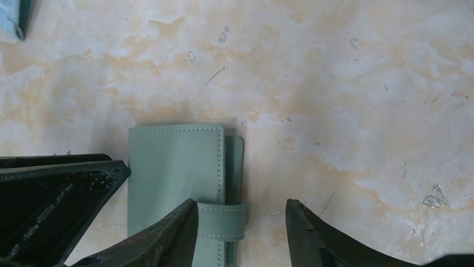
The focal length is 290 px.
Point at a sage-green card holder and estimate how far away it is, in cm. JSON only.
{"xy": [186, 159], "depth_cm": 18.2}
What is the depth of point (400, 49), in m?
0.15
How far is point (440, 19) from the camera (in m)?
0.15
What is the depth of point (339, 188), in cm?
16.9
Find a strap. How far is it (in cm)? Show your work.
Pixel: (221, 217)
Opposite edges: (221, 240), (222, 205)
Size in the image = sqrt((222 - 221)**2 + (240 - 205)**2) = 35 px
True size ~ 2.1 cm
Distance = focal length * true size / size in the image = 290 * 2.1 / 35 = 17.4 cm
